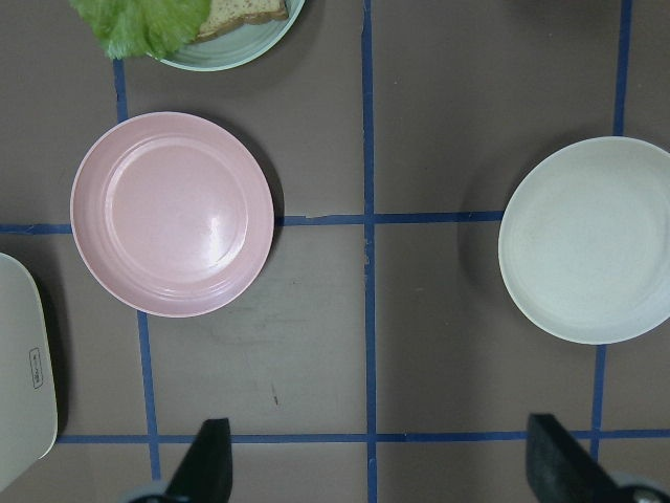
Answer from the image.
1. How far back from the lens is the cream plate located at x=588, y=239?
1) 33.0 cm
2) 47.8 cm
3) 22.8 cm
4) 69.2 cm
2
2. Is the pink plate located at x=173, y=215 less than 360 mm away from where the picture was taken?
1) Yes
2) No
2
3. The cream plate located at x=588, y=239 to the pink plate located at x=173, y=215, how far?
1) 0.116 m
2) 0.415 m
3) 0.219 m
2
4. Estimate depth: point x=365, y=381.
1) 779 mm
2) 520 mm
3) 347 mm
2
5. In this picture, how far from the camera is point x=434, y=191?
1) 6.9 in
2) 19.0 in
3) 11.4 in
2
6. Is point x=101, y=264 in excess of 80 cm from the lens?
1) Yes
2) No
2
